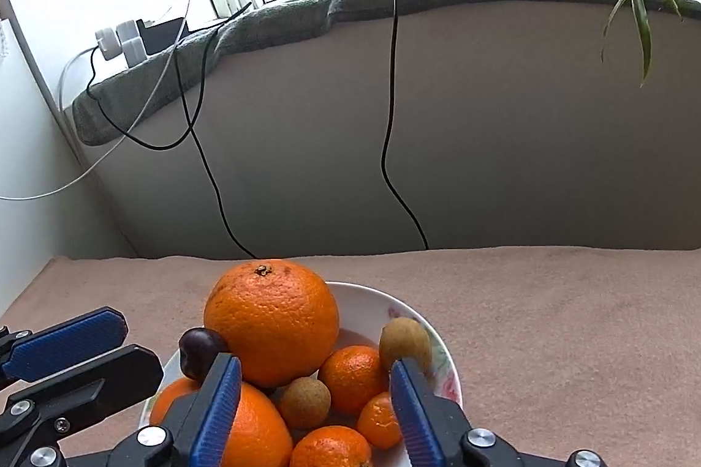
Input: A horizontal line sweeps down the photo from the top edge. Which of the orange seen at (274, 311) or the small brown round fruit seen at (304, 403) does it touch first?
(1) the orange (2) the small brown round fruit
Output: 1
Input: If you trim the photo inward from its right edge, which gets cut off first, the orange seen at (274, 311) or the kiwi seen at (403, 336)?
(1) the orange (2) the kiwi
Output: 2
